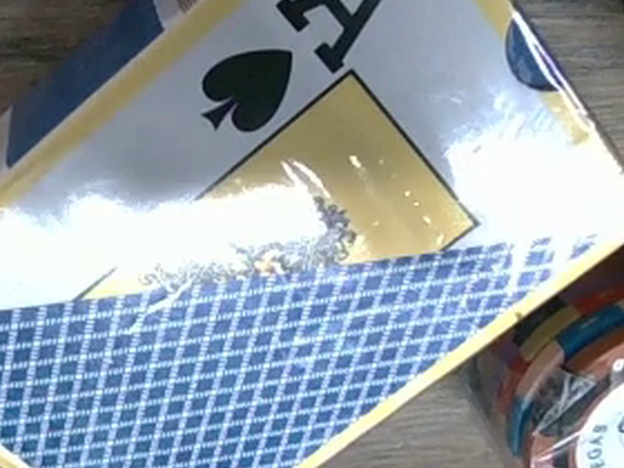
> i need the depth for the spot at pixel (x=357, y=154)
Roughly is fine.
106 millimetres from the camera.
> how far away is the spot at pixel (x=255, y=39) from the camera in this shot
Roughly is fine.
Somewhere near 96 millimetres.
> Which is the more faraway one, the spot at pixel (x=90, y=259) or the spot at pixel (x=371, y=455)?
The spot at pixel (x=371, y=455) is more distant.
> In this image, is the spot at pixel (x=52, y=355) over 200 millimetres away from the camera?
nope
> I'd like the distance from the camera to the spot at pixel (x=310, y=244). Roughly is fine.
The camera is 111 millimetres from the spot at pixel (x=310, y=244).
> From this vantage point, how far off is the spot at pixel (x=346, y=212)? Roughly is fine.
The camera is 110 millimetres from the spot at pixel (x=346, y=212).
